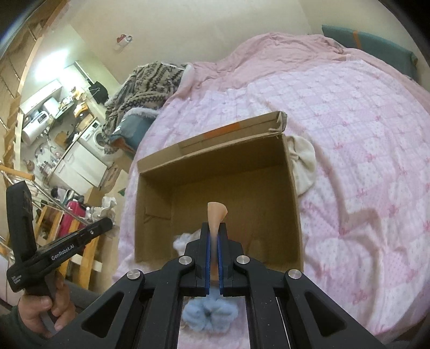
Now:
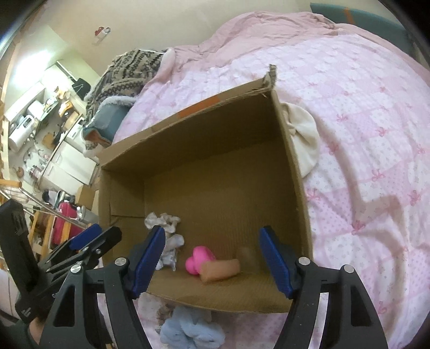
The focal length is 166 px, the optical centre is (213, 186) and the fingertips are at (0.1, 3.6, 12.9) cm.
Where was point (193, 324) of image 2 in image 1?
[214, 300]
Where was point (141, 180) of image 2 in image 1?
[170, 187]
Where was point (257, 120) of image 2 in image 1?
[271, 151]
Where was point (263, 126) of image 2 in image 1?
[274, 155]
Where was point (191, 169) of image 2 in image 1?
[214, 183]
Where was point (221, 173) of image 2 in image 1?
[238, 188]
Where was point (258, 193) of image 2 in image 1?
[267, 204]
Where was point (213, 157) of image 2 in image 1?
[233, 175]
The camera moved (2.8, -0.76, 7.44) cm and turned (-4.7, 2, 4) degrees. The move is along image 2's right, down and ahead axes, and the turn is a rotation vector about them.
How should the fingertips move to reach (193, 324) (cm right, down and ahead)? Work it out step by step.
Match in image 1: (214, 300)
Lens distortion: too large to triangulate
Depth by eye ≈ 13.8 cm
Right of the camera ≈ -2.3 cm
Down from the camera ≈ 15.8 cm
Offset = (right, down, depth) - fingertips = (-2.3, 15.8, 13.8) - (0.1, 3.6, 12.9) = (-2.4, 12.2, 0.9) cm
Between the fingers? no
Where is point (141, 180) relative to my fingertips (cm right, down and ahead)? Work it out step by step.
Match in image 1: (170, 187)
Lens distortion: too large to triangulate
Depth by eye ≈ 32.2 cm
Right of the camera ≈ -14.9 cm
Down from the camera ≈ -1.3 cm
Offset = (right, down, depth) - fingertips = (-14.9, -1.3, 32.2) - (0.1, 3.6, 12.9) = (-15.0, -4.9, 19.3) cm
Between the fingers? no
